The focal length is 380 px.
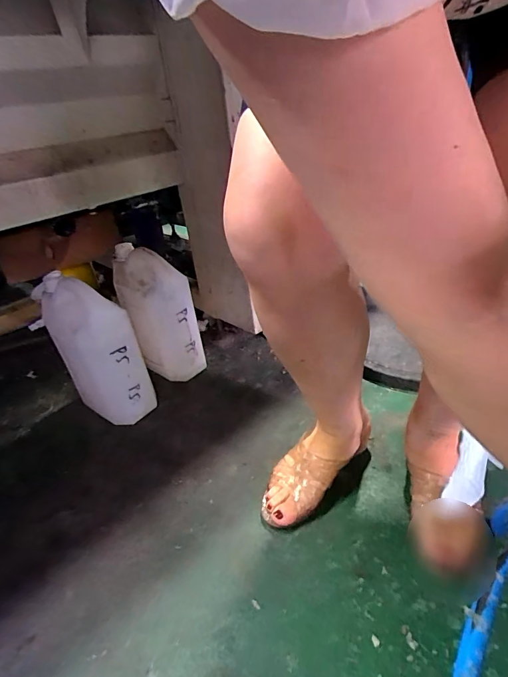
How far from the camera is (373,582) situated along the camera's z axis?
0.48 metres

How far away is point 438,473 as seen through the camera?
527 millimetres

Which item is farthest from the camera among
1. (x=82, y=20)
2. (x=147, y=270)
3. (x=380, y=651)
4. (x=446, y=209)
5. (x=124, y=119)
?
(x=147, y=270)

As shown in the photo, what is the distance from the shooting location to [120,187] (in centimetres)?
70.5

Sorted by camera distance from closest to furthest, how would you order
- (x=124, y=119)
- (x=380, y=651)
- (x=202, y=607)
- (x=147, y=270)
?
(x=380, y=651) → (x=202, y=607) → (x=124, y=119) → (x=147, y=270)

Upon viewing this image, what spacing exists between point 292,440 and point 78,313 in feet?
1.45

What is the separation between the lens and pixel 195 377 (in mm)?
908

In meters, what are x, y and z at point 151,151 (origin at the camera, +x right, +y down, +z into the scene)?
(-0.196, -0.359, 0.730)

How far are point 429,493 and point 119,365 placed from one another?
1.804 feet

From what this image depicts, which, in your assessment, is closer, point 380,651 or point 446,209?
point 446,209

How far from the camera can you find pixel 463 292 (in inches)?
7.07

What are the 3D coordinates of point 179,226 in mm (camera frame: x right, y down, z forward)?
(-383, -578, 1964)

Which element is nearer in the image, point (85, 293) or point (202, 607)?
point (202, 607)

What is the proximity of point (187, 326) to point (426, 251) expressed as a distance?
68.9cm

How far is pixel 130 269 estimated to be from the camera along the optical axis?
80.6 cm

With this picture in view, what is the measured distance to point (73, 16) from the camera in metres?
0.55

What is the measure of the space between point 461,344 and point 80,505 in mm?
672

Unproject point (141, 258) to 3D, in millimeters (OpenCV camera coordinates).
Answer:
(-239, -170, 808)

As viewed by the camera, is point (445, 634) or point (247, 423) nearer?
point (445, 634)

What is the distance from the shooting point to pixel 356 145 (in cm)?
16.2

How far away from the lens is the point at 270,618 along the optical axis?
459 millimetres

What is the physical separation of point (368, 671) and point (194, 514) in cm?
29.5

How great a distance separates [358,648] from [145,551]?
301 millimetres
